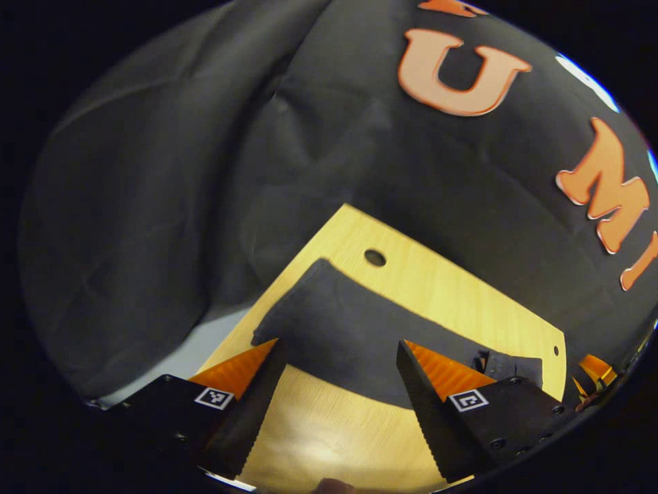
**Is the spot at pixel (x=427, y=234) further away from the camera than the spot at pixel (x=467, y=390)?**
Yes.

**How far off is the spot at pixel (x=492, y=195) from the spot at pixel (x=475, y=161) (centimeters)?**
The segment joining the spot at pixel (x=475, y=161) and the spot at pixel (x=492, y=195) has a length of 10.2 centimeters.

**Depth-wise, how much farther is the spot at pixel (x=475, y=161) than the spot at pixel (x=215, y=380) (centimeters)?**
The offset in depth of the spot at pixel (x=475, y=161) relative to the spot at pixel (x=215, y=380) is 30.1 centimeters.

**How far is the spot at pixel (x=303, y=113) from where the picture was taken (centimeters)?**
Along the camera's viewing axis, the spot at pixel (x=303, y=113) is 48.3 centimeters out.

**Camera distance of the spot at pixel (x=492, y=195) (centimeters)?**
From the lens, the spot at pixel (x=492, y=195) is about 40.3 centimeters away.

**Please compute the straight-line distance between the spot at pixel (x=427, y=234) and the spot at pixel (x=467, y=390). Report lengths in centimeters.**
Between the spot at pixel (x=427, y=234) and the spot at pixel (x=467, y=390), the distance is 55.5 centimeters.

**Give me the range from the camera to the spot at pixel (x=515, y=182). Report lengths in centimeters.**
The camera sees the spot at pixel (x=515, y=182) at a depth of 34.9 centimeters.

